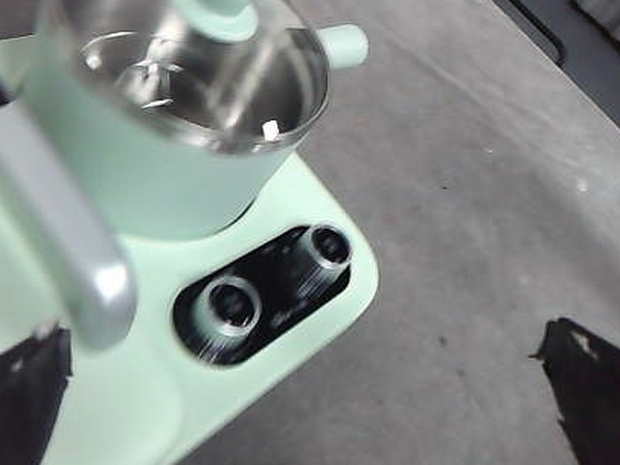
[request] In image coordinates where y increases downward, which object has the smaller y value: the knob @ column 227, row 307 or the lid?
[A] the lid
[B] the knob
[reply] [A]
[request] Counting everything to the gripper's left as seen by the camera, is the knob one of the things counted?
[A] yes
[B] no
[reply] [A]
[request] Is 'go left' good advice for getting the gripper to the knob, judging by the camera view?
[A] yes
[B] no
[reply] [A]
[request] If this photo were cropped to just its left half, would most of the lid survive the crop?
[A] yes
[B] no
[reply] [A]
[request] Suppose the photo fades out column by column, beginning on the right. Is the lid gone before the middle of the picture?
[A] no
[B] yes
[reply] [A]
